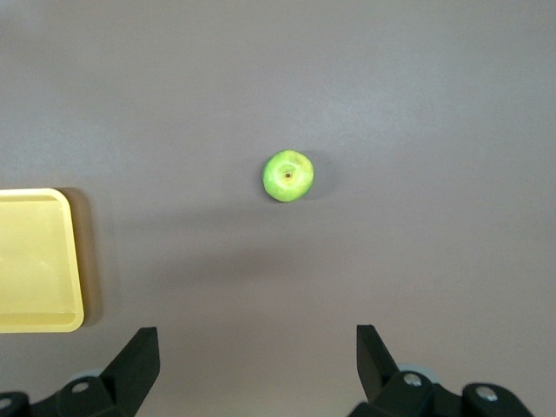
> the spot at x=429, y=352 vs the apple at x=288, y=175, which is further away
My answer is the spot at x=429, y=352.
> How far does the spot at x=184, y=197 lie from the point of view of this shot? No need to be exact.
Depth: 58 centimeters.
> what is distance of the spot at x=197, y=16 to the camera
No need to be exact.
Looks like 53 centimeters.
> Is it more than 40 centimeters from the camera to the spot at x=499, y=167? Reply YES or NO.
YES
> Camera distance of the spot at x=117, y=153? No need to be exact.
Roughly 58 centimeters.
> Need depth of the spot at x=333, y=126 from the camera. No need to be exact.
Close to 55 centimeters.
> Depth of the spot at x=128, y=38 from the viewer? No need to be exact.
Around 55 centimeters.
